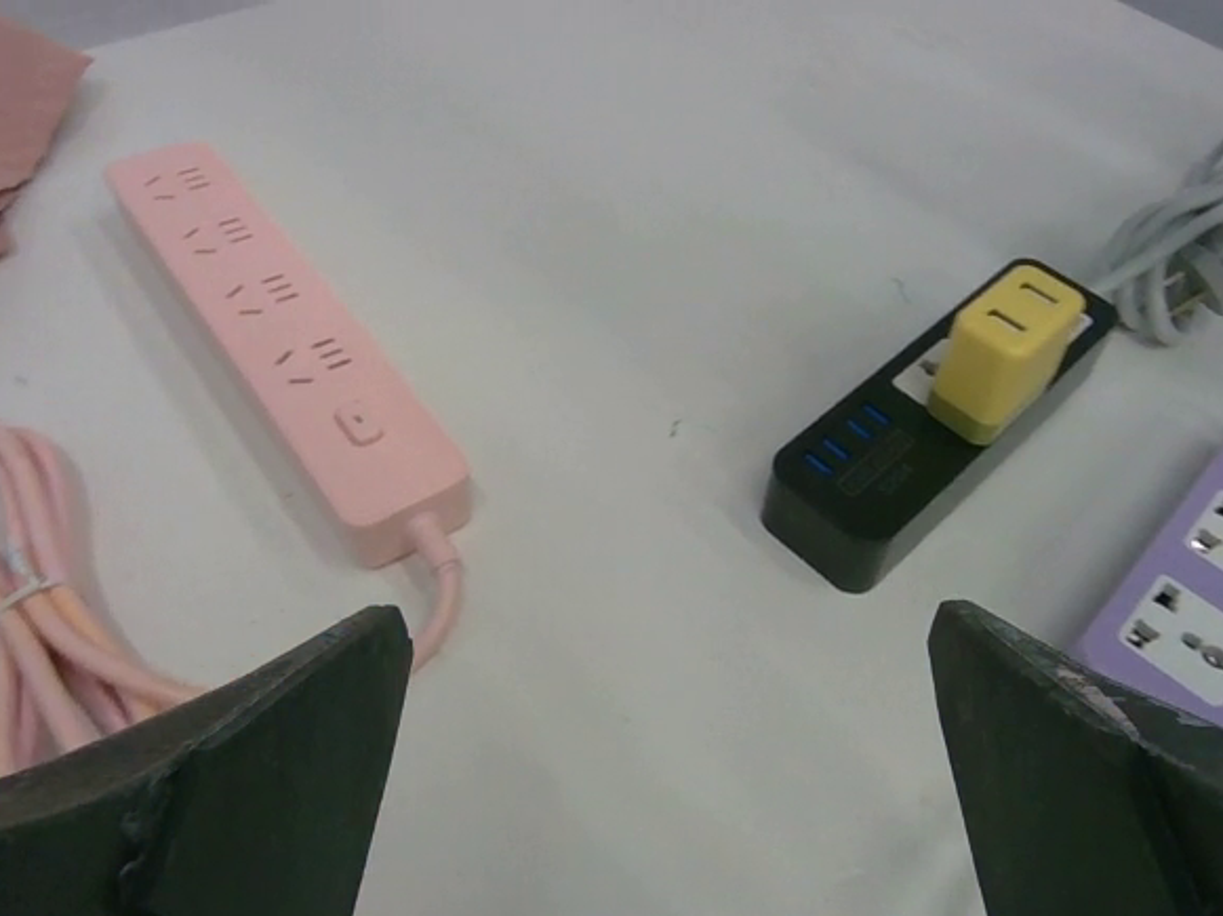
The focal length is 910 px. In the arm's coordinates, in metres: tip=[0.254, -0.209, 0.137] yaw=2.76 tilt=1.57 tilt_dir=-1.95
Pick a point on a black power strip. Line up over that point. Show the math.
Black power strip: at (874, 472)
Spot straight below the gripper: (649, 871)
Offset right in the picture ≈ 0.072 m
Offset up in the picture ≈ 0.117 m
Picture right, in the arm's axes = (cos(yaw), sin(yaw)) = (cos(2.76), sin(2.76)) = (-0.928, 0.372)
Picture up, in the arm's axes = (-sin(yaw), cos(yaw)) = (-0.372, -0.928)
Move = offset right · picture right + offset up · picture up = 0.072 · (-0.928, 0.372) + 0.117 · (-0.372, -0.928) = (-0.110, -0.082) m
Goal = tip + move = (0.254, -0.209) + (-0.110, -0.082) = (0.144, -0.291) m
Length of the move = √((-0.110)² + (-0.082)²) = 0.137 m
Lined up already (within 0.02 m)? 0.137 ≥ 0.02, so no
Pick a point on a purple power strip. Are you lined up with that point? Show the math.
Purple power strip: at (1196, 622)
Spot straight below the gripper: (649, 871)
Offset right in the picture ≈ 0.165 m
Offset up in the picture ≈ 0.066 m
Picture right, in the arm's axes = (cos(yaw), sin(yaw)) = (cos(2.76), sin(2.76)) = (-0.928, 0.372)
Picture up, in the arm's axes = (-sin(yaw), cos(yaw)) = (-0.372, -0.928)
Move = offset right · picture right + offset up · picture up = 0.165 · (-0.928, 0.372) + 0.066 · (-0.372, -0.928) = (-0.178, 0.000) m
Goal = tip + move = (0.254, -0.209) + (-0.178, 0.000) = (0.076, -0.209) m
Length of the move = √((-0.178)² + 0.000²) = 0.178 m
Lined up (within 0.02 m)? 0.178 ≥ 0.02, so no
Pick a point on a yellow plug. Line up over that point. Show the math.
Yellow plug: at (1017, 321)
Spot straight below the gripper: (649, 871)
Offset right in the picture ≈ 0.108 m
Offset up in the picture ≈ 0.139 m
Picture right, in the arm's axes = (cos(yaw), sin(yaw)) = (cos(2.76), sin(2.76)) = (-0.928, 0.372)
Picture up, in the arm's axes = (-sin(yaw), cos(yaw)) = (-0.372, -0.928)
Move = offset right · picture right + offset up · picture up = 0.108 · (-0.928, 0.372) + 0.139 · (-0.372, -0.928) = (-0.152, -0.089) m
Goal = tip + move = (0.254, -0.209) + (-0.152, -0.089) = (0.102, -0.298) m
Length of the move = √((-0.152)² + (-0.089)²) = 0.176 m
Lined up already (within 0.02 m)? 0.176 ≥ 0.02, so no
